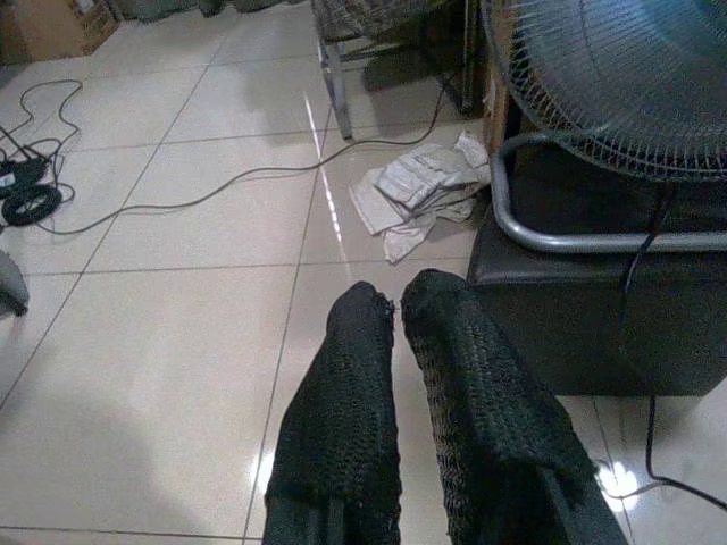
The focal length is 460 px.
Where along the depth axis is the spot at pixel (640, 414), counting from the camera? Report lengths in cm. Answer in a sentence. The range from the camera to the spot at pixel (640, 414) is 78.5 cm.
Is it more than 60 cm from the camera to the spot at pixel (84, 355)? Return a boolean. True
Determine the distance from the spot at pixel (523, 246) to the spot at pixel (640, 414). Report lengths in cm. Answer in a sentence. The actual distance between the spot at pixel (523, 246) and the spot at pixel (640, 414) is close to 41.1 cm.
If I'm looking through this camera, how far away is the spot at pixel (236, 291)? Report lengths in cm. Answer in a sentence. In camera coordinates, the spot at pixel (236, 291) has a depth of 106.5 cm.
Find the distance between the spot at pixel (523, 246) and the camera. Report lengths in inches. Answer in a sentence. In camera coordinates, the spot at pixel (523, 246) has a depth of 23.8 in.
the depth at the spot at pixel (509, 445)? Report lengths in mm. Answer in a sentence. The camera sees the spot at pixel (509, 445) at a depth of 57 mm.
